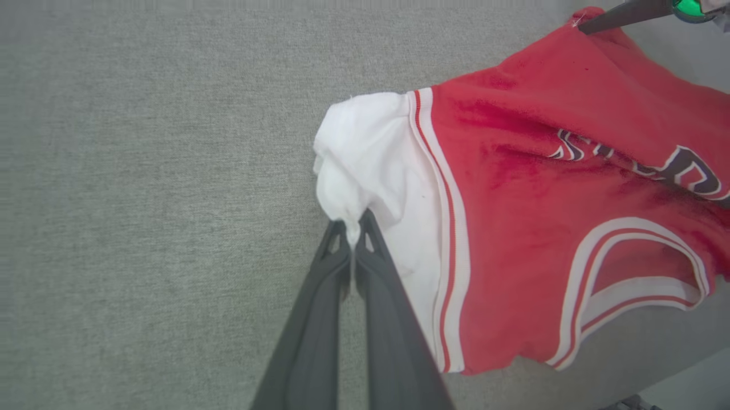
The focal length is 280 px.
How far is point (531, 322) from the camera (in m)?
0.157
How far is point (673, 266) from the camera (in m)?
0.194
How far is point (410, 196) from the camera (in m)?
0.162
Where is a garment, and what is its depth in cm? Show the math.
Position in the image: (513, 187)
Endpoints: (492, 67), (594, 331)
Size in pixels = √((594 - 492)² + (331 - 67)²) = 283 px
True size ≈ 19.6 cm
Distance from the camera = focal length · true size / size in pixels = 280 · 19.6 / 283 = 19.4 cm
